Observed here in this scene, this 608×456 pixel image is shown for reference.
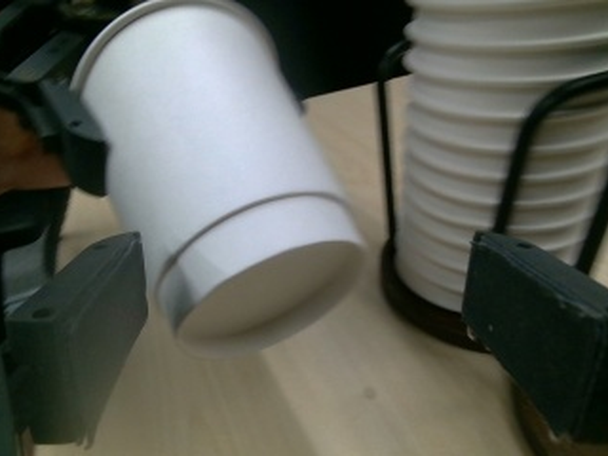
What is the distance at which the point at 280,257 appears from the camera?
98 mm

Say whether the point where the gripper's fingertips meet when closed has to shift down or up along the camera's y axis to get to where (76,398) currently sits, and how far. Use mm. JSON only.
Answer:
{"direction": "down", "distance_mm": 21}

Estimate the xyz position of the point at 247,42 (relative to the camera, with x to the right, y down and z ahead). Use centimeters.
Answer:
(-1.8, -5.9, 13.0)

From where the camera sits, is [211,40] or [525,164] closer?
[211,40]

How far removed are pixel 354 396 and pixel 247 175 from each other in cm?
13.2

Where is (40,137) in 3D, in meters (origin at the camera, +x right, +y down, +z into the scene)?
(-0.083, -0.028, 0.123)

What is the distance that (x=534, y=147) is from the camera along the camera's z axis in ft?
0.519

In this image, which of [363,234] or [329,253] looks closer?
[329,253]

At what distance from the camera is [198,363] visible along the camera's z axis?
211mm

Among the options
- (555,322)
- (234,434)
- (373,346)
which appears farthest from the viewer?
(373,346)

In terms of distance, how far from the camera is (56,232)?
325 mm

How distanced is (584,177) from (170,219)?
0.157 meters

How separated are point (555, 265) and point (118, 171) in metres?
0.111

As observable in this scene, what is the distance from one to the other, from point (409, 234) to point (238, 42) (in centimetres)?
13.2

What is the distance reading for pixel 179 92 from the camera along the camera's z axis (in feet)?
0.367

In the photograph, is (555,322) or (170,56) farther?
(170,56)

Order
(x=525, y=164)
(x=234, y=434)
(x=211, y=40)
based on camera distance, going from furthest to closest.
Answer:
(x=234, y=434) > (x=525, y=164) > (x=211, y=40)

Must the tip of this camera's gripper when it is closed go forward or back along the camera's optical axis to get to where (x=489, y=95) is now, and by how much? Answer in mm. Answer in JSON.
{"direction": "forward", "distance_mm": 42}

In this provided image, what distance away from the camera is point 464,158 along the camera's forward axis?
172mm

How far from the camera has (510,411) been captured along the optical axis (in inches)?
7.21

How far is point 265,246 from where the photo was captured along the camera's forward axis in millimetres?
97

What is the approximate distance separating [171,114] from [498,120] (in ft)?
0.380

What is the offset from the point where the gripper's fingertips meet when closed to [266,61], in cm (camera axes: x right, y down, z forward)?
(-1.1, -6.0, 1.9)

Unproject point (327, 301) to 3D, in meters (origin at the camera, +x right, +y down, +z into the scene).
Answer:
(0.007, 0.023, 0.131)

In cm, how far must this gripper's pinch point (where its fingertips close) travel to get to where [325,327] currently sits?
12.4

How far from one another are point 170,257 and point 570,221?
162mm

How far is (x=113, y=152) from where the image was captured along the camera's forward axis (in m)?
0.118
